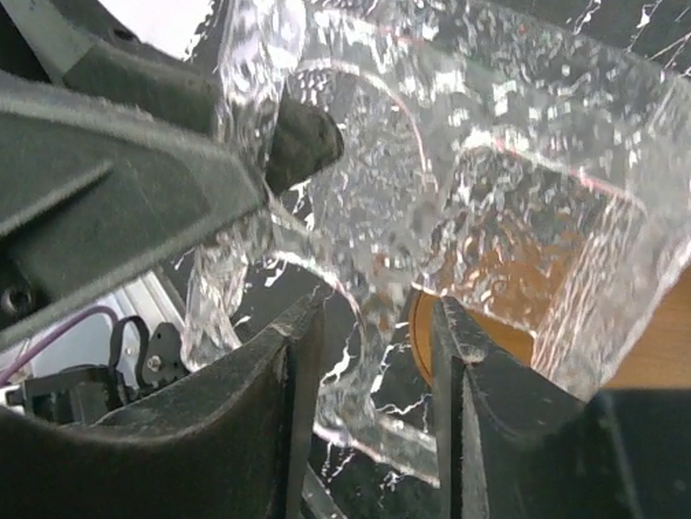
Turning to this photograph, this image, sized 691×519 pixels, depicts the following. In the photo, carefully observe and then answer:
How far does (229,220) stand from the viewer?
0.413ft

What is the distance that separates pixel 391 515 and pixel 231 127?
352 mm

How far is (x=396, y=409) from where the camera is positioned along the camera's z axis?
1.362 feet

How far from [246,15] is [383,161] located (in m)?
0.038

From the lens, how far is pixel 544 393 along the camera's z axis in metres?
0.082

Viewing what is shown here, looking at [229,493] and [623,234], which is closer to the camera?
[229,493]

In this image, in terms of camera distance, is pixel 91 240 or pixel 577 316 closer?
pixel 577 316

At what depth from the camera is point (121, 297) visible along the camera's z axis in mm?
665

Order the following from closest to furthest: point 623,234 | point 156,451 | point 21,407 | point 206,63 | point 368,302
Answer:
1. point 156,451
2. point 623,234
3. point 368,302
4. point 21,407
5. point 206,63

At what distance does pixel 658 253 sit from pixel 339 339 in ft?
1.180

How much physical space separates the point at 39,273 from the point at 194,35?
54.3 centimetres

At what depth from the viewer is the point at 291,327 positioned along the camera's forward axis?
0.120m

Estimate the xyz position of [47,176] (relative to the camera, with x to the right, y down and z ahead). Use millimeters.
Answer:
(-66, -19, 139)

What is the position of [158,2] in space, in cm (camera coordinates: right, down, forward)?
(-18.6, -25.8, 60.5)

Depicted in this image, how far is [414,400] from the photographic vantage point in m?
0.407

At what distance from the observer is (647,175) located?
0.100 meters

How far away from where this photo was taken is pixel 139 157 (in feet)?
0.423
